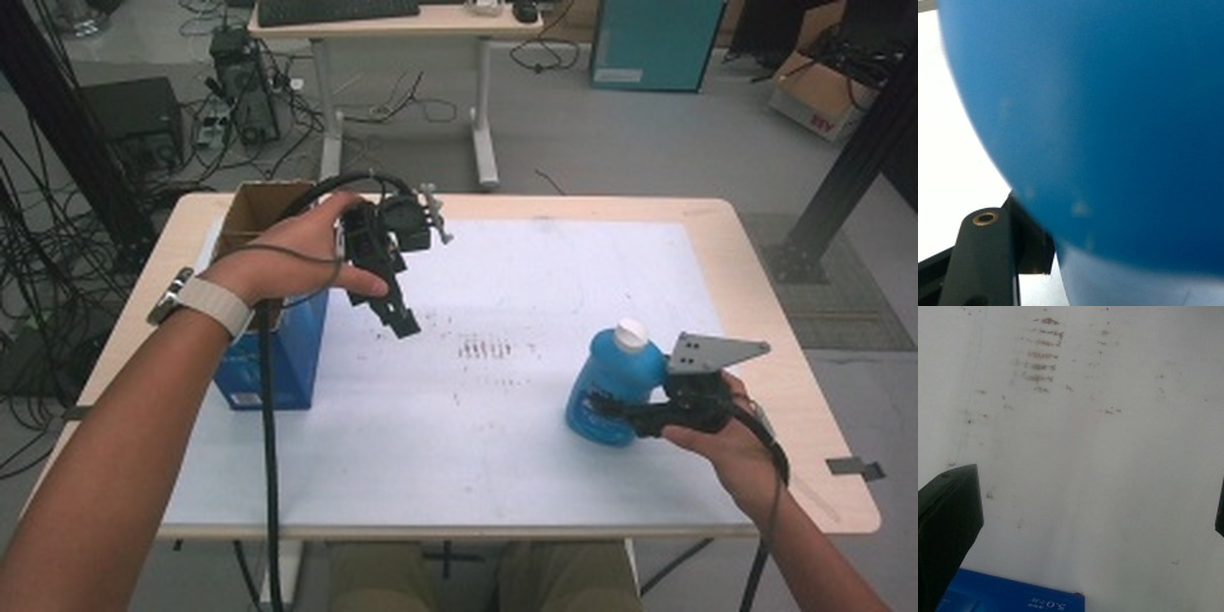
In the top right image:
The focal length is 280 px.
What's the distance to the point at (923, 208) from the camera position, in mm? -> That's 210 millimeters.
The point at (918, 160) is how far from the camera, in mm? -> About 248 millimeters.
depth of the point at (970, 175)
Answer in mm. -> It's about 227 millimeters away.
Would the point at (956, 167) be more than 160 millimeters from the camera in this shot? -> Yes
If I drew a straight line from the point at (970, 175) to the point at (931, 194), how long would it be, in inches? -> Estimated: 1.2 inches.
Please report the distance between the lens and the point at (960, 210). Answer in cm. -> The point at (960, 210) sits about 20.4 centimeters away.
